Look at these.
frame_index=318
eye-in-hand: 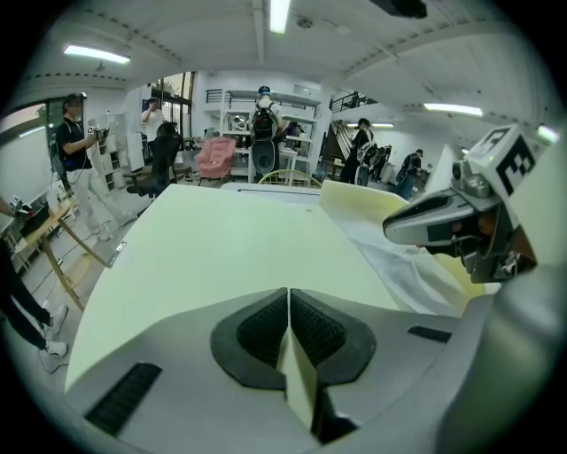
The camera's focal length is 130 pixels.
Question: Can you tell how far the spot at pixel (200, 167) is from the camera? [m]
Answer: Its depth is about 1.82 m.

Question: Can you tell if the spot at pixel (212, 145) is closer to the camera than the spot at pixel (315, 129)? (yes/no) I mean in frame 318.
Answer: yes

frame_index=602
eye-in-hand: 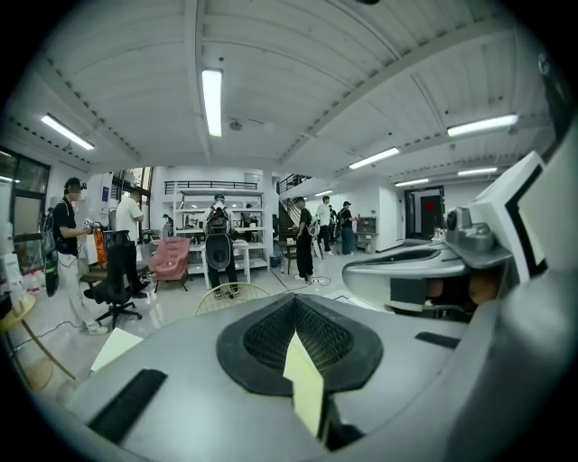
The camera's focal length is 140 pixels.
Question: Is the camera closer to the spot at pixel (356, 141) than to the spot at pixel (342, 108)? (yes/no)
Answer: no

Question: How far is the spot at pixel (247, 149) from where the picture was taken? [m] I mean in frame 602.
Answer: Around 2.63 m.

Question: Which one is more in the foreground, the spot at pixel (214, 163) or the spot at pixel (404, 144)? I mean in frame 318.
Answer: The spot at pixel (214, 163) is closer.

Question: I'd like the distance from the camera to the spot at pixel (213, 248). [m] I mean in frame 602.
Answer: The depth is 1.60 m.

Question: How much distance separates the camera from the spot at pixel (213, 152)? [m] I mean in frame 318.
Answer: It's roughly 2.06 m from the lens.

